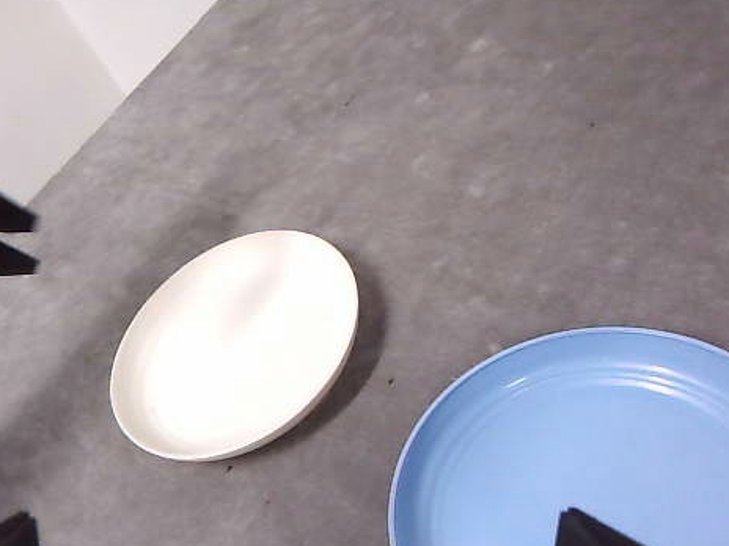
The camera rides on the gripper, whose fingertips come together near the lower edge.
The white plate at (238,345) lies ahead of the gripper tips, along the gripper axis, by 15 in.
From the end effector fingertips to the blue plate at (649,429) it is 12 in.
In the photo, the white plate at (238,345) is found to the left of the gripper.
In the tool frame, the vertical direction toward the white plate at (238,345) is down.
